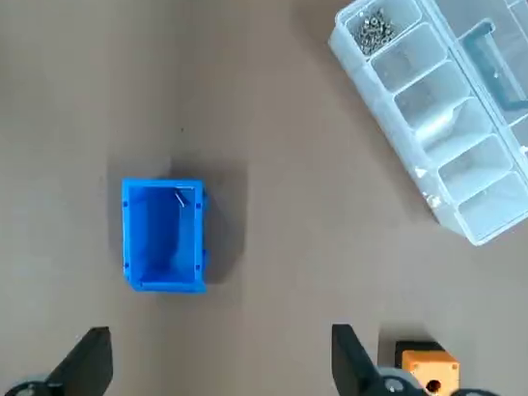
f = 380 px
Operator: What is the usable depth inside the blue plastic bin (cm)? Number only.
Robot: 7.5
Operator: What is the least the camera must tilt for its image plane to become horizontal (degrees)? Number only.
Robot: 6
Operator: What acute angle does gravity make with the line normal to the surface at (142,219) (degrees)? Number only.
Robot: 83
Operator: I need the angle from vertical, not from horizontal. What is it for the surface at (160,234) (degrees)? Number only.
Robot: 90
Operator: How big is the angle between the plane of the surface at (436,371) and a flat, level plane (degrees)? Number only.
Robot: 0
